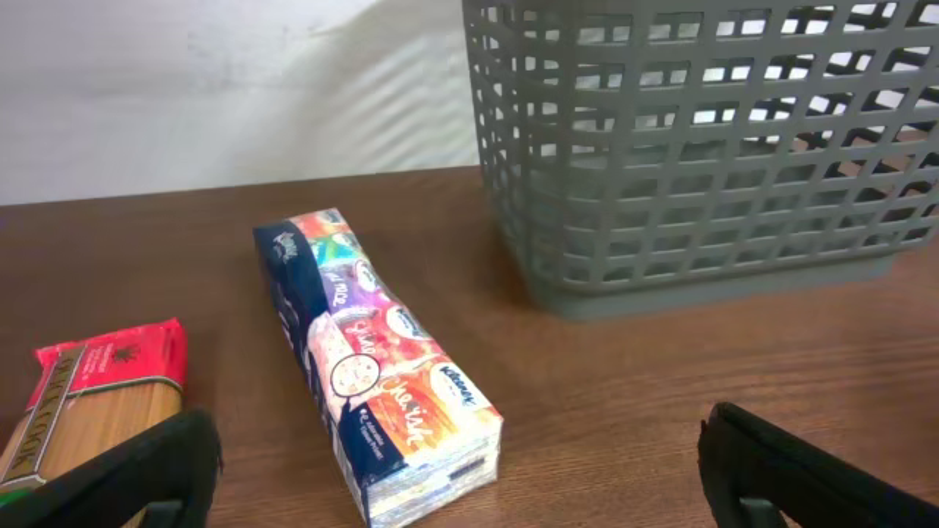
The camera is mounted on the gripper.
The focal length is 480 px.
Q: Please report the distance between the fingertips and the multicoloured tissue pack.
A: The gap is 14.3 centimetres.
